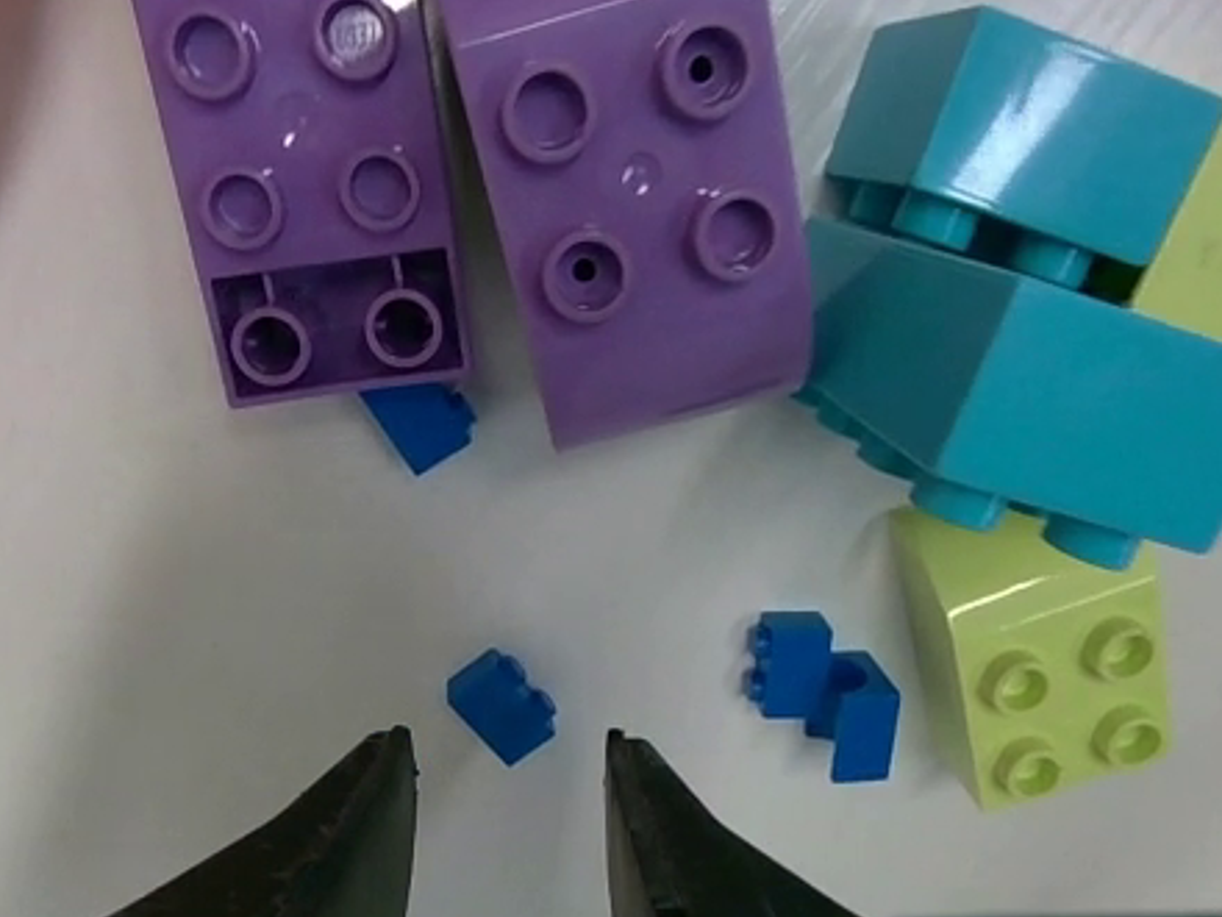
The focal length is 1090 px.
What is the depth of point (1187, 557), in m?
0.178
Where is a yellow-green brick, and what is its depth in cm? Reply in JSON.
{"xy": [1040, 654], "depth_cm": 16.1}
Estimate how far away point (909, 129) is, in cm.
12.4
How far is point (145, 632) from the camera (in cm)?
16.7
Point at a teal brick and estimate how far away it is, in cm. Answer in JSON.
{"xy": [984, 112], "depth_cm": 11.8}
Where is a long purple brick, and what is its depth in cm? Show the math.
Pixel: (287, 56)
Edge pixels: (179, 185), (439, 141)
Size in the image = √((439 − 179)² + (185 − 141)²) = 264 px
Actual size ≈ 3.0 cm
Distance from the camera = focal length × actual size / size in the image = 1090 × 3.0 / 264 = 12.4 cm
